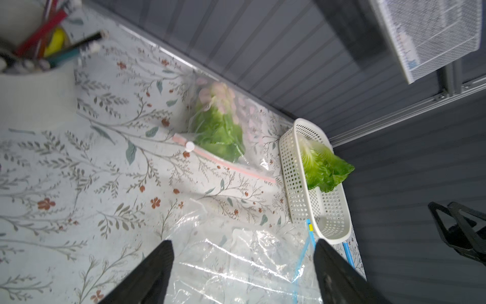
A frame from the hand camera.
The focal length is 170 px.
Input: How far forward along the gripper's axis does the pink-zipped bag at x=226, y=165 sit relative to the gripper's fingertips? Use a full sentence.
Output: Moving straight along its axis, the tool tip reaches the level of the pink-zipped bag at x=226, y=165 after 23.7cm.
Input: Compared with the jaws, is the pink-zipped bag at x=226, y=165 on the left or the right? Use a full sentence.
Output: Compared with the jaws, the pink-zipped bag at x=226, y=165 is off to the left.
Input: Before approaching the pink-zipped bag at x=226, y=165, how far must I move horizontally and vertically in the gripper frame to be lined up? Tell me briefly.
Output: Move 3.3cm left and 9.1cm down.
